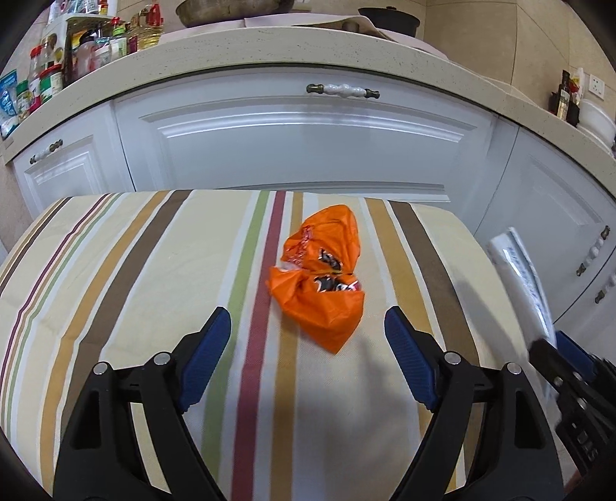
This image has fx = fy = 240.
Does the surface at <501, 160> fall at a range of less than 200 millimetres from the camera? (yes/no) No
How far apart are the surface at <327, 52> and the surface at <501, 160> in real space, point to point in millimetres? Use a full sentence. The estimated distance from the surface at <501, 160> to the surface at <327, 52> is 478 millimetres.
How far does the camera sit from the surface at <327, 52> in millimetres? Use a full sentence. In camera coordinates, the surface at <327, 52> has a depth of 261 millimetres.
Please determine how far apart the surface at <191, 374> and the surface at <143, 81> are. Give it in millimetres. Use a full sentence. The segment joining the surface at <191, 374> and the surface at <143, 81> has a length of 398 millimetres.
Give the range difference of the surface at <353, 130> relative to the surface at <143, 81>. Give it in millimetres. Use a full sentence. The surface at <353, 130> is farther from the camera than the surface at <143, 81> by 152 millimetres.
Pick the farther one: the surface at <191, 374> or the surface at <217, 427>. Use a full sentence. Between the surface at <191, 374> and the surface at <217, 427>, the one lying at greater depth is the surface at <217, 427>.
Please report the distance between the lens and the surface at <288, 160>. Give it in millimetres. Use a full sentence. The surface at <288, 160> sits 398 millimetres from the camera.
